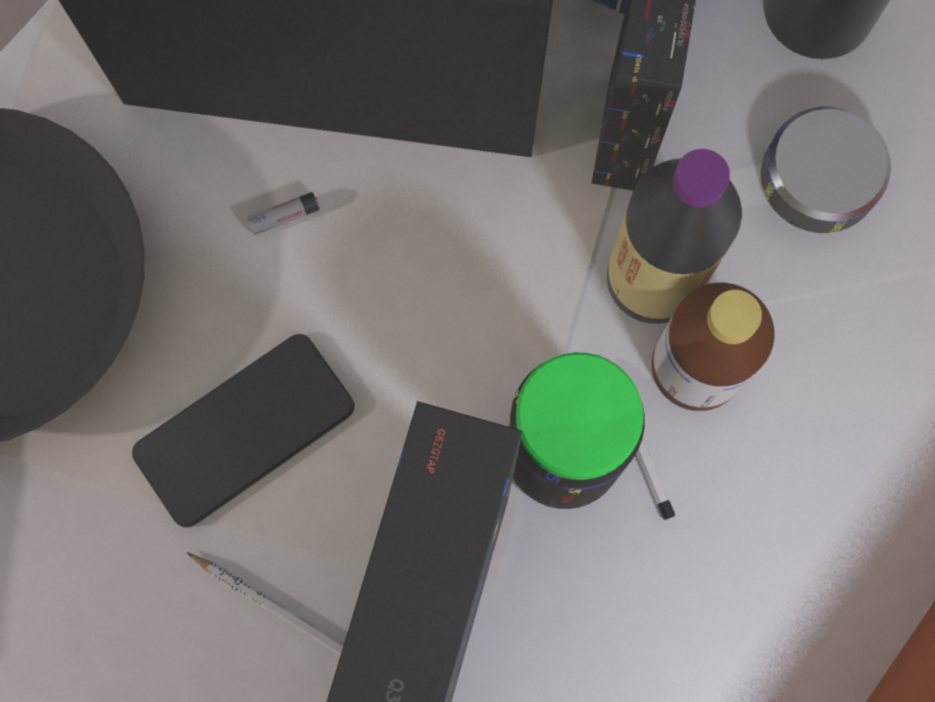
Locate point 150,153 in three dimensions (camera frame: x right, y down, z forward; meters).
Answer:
(-0.229, -0.143, 0.941)

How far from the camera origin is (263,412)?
0.888 meters

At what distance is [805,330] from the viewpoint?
910mm

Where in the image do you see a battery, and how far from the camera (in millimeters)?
[283, 213], 915 millimeters

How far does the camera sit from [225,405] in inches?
35.02

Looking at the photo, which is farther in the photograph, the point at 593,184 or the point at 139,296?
the point at 593,184

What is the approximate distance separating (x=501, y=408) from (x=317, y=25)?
28.4 cm

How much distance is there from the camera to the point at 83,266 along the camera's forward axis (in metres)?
0.917

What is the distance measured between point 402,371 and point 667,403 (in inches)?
7.26

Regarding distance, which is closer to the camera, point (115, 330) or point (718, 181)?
point (718, 181)

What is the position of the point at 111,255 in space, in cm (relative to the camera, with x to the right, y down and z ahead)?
(-25.1, -6.7, 91.9)

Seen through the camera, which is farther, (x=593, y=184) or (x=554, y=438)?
(x=593, y=184)

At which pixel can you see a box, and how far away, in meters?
(642,89), 0.772 meters

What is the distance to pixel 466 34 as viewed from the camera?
2.522 ft

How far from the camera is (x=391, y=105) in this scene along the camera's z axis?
0.885 metres

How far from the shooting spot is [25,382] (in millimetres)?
898

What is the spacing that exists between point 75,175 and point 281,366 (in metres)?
0.203

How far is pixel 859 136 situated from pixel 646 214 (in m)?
0.227

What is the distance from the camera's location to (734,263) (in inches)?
36.28
